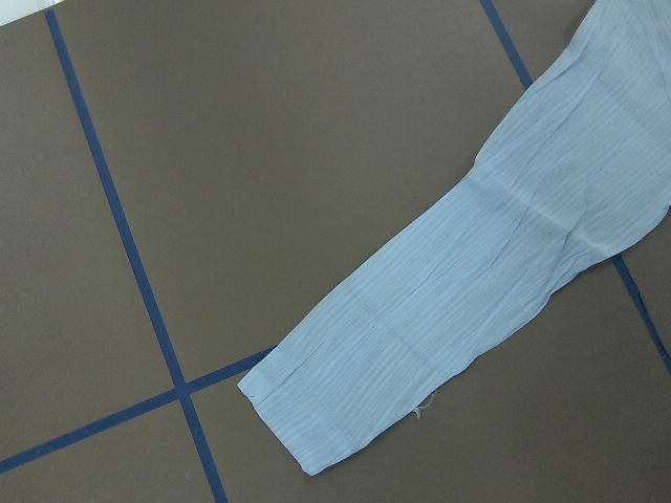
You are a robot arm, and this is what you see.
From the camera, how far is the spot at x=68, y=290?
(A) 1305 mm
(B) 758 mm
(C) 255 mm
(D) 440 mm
D
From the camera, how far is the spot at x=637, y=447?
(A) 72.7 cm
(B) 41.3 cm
B
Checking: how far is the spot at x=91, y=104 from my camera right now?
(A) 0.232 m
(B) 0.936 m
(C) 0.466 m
C
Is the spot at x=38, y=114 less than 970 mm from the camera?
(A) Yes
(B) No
A
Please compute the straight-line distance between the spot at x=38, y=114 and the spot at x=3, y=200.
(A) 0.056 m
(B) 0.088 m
B
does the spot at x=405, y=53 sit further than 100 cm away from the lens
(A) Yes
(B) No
B
